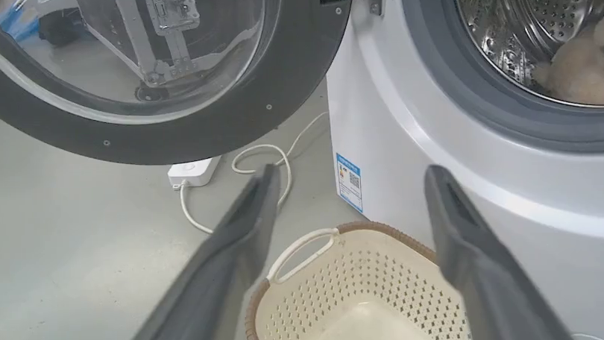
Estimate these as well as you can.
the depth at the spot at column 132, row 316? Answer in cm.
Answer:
64.1 centimetres
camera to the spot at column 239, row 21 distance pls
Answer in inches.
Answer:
16.2 inches
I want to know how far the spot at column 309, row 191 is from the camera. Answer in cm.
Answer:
82.4 centimetres
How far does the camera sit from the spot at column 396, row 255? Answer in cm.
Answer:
51.2 centimetres
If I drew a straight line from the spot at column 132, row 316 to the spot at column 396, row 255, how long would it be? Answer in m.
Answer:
0.450 metres
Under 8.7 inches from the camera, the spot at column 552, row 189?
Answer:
no
